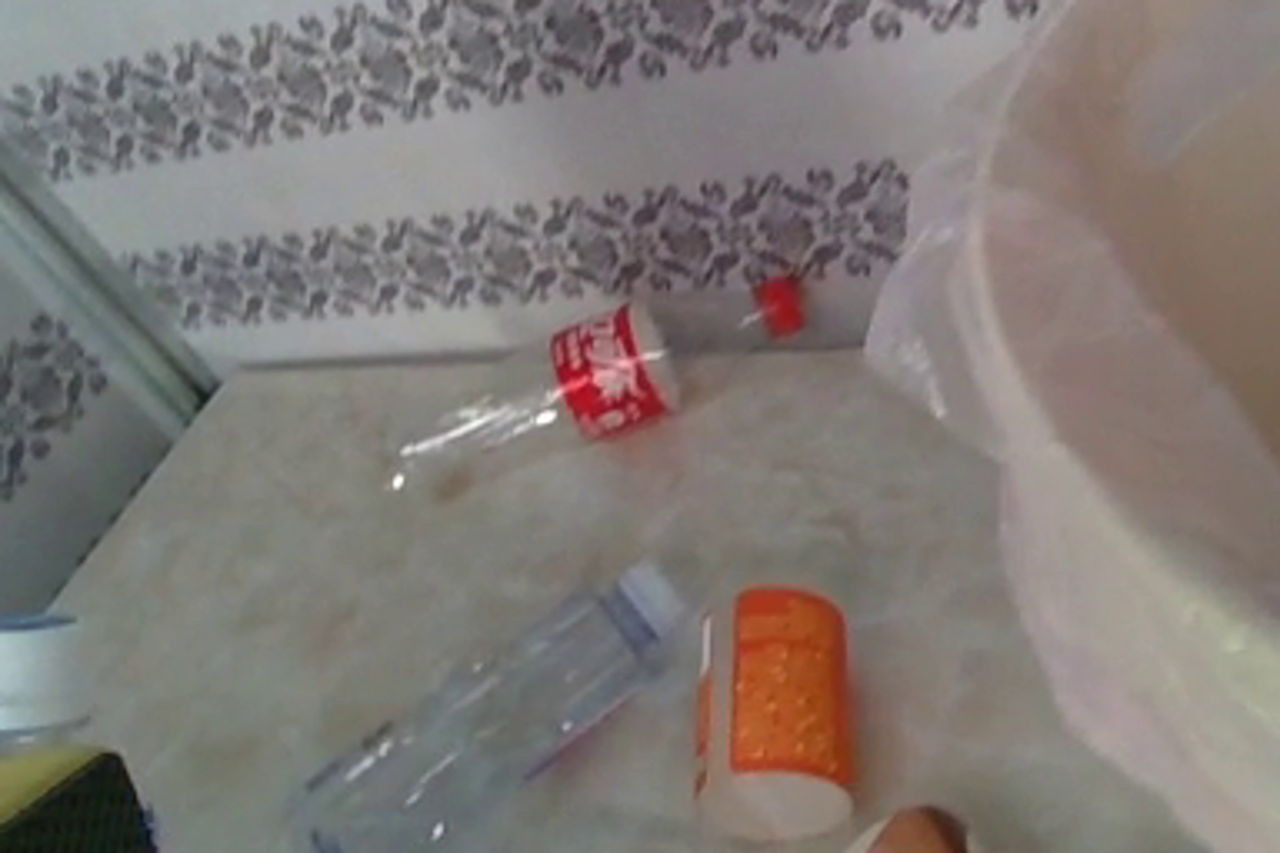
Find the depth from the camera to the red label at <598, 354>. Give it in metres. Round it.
0.67 m or so.
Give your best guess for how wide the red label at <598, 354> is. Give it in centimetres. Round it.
Somewhere near 5 cm.
